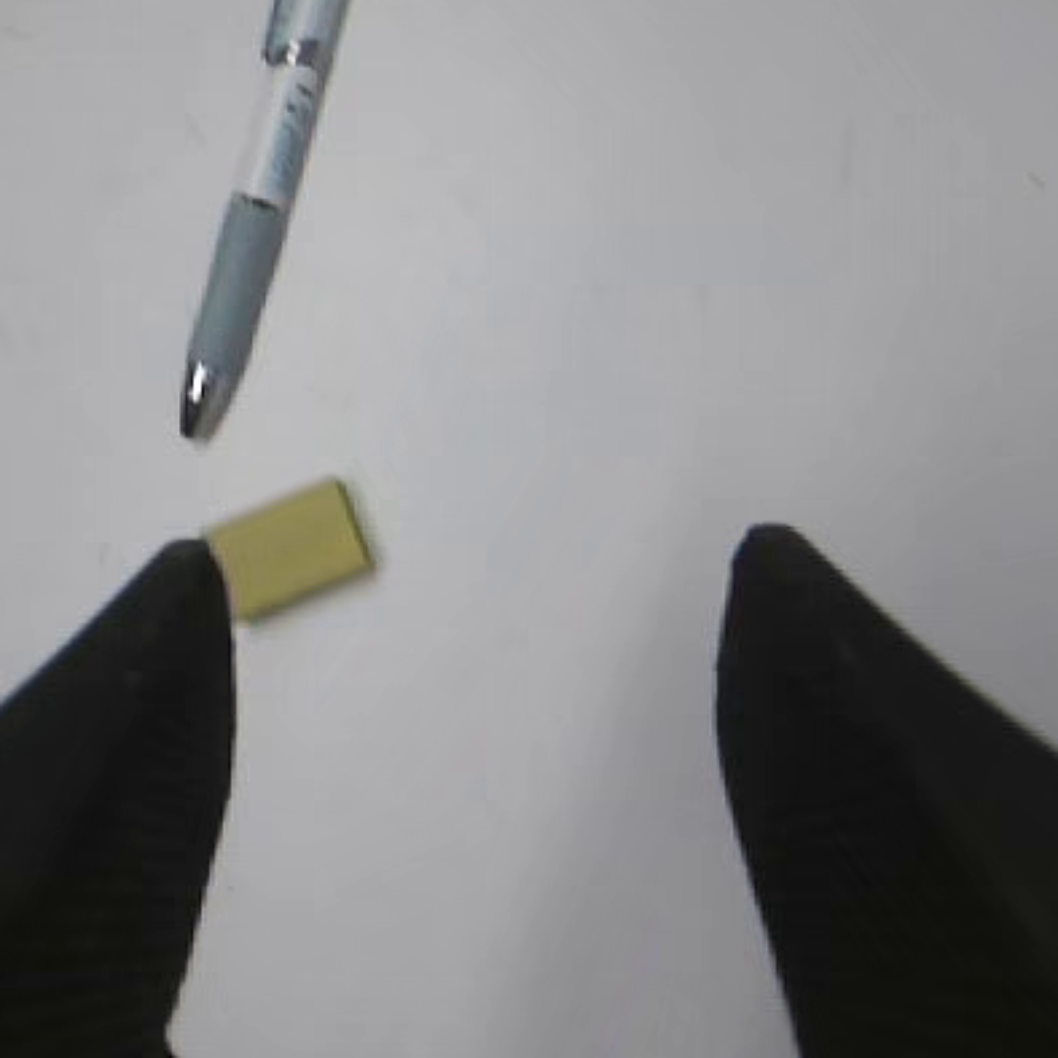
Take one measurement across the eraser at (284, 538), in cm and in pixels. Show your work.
Actual size ≈ 1.9 cm
Endpoints: (271, 506), (308, 595)
Size in pixels = √((308 - 271)² + (595 - 506)²) = 96 px
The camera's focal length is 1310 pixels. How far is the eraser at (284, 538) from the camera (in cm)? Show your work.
Distance from the camera = focal length · actual size / size in pixels = 1310 · 1.9 / 96 = 25.9 cm
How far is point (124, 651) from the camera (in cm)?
9.4
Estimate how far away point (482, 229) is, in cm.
28.4
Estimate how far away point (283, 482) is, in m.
0.277
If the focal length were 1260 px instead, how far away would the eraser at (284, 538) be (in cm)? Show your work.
Distance from the camera = focal length · actual size / size in pixels = 1260 · 1.9 / 96 = 24.9 cm
